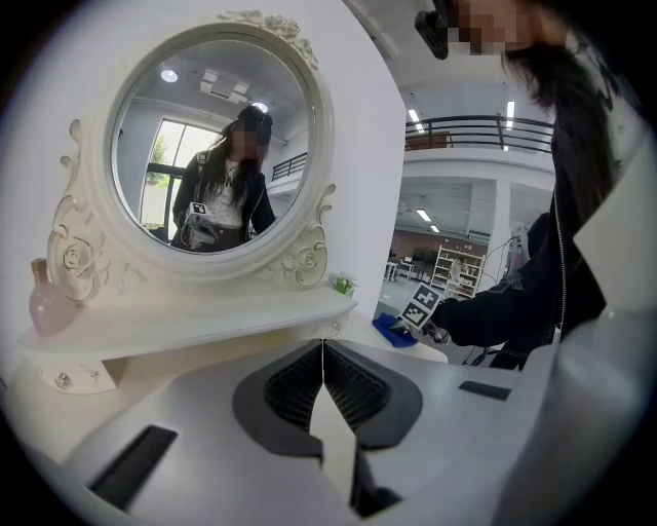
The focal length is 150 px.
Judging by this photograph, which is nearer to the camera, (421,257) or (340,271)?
(340,271)

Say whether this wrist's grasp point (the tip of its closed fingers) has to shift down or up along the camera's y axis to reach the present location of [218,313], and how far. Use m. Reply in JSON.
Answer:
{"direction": "down", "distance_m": 0.047}

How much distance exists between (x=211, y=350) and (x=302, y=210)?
0.38 meters

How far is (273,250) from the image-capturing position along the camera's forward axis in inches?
13.64

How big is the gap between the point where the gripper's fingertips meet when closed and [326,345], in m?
0.02

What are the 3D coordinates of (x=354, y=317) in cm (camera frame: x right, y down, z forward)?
(10.3, 20.5, 54.1)

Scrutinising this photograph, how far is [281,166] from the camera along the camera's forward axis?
357 millimetres

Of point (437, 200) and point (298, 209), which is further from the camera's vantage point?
point (437, 200)

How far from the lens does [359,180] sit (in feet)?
1.69

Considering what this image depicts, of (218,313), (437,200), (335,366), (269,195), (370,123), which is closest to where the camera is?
(335,366)

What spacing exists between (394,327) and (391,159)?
78.3 centimetres

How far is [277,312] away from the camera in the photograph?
0.31m

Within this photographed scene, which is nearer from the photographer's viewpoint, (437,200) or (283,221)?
(283,221)

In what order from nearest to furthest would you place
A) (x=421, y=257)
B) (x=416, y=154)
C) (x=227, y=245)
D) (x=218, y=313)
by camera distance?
(x=218, y=313), (x=227, y=245), (x=416, y=154), (x=421, y=257)

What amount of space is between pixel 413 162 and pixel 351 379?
127.50 inches

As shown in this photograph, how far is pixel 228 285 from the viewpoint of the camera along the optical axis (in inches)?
11.71

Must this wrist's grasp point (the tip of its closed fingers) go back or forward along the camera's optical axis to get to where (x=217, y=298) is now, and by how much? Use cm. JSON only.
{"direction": "forward", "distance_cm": 17.4}

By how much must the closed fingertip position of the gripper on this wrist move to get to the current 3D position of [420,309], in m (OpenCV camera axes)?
(0.210, 0.058, 0.209)

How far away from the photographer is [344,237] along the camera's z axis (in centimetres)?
52.6

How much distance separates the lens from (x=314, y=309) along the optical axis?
14.13 inches

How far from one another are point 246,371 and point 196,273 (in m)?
0.27

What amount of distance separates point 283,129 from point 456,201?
13.815 feet

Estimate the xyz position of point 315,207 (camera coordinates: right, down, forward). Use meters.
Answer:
(-0.029, -0.147, 0.402)

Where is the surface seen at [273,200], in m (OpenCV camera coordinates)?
(-0.132, -0.153, 0.364)

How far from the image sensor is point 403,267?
16.397ft

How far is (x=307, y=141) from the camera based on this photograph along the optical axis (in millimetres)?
378

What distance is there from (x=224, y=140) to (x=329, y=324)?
0.49 m
